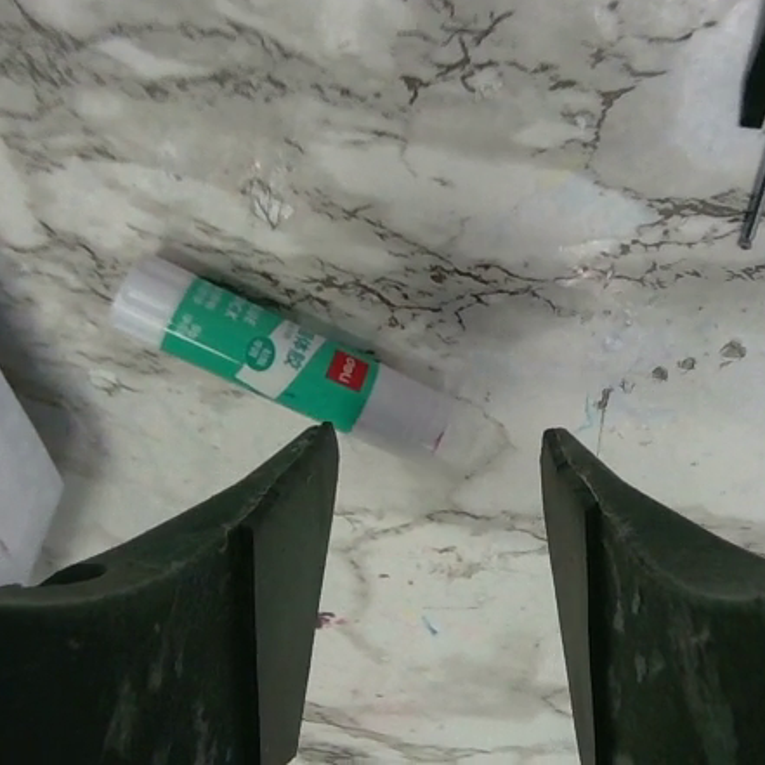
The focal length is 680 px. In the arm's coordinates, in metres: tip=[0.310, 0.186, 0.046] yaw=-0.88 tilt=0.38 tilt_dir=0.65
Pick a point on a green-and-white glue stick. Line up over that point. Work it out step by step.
Green-and-white glue stick: at (170, 309)
Going straight down, the gripper lands at: (438, 387)
Offset right in the picture ~ -0.057 m
Offset up in the picture ~ 0.027 m
Picture right, in the arm's axes = (cos(yaw), sin(yaw)) = (cos(-0.88), sin(-0.88)) = (0.637, -0.771)
Picture up, in the arm's axes = (-sin(yaw), cos(yaw)) = (0.771, 0.637)
Move = offset right * picture right + offset up * picture up = -0.057 * (0.637, -0.771) + 0.027 * (0.771, 0.637) = (-0.015, 0.061) m
Target = tip + move = (0.310, 0.186) + (-0.015, 0.061) = (0.295, 0.247) m
Length of the move = sqrt((-0.015)**2 + 0.061**2) = 0.063 m
Lined up before the move (within 0.02 m)? 0.063 >= 0.02, so no
